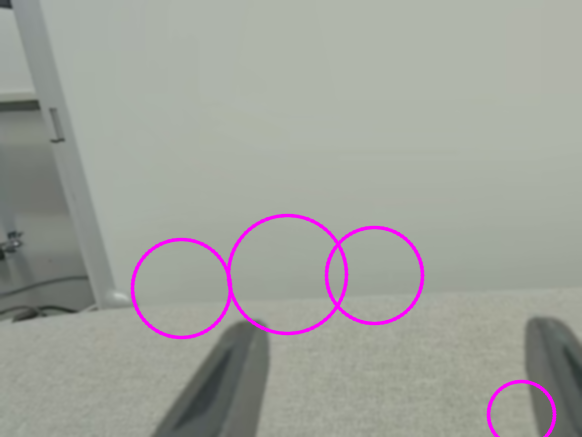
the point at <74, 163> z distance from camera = 74.1 cm
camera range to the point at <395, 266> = 70.6 cm
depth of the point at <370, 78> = 63.7 cm
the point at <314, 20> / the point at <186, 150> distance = 18.9 cm
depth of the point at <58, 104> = 71.9 cm
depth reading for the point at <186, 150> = 70.8 cm
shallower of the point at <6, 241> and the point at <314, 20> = the point at <314, 20>
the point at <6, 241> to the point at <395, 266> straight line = 132.5 cm
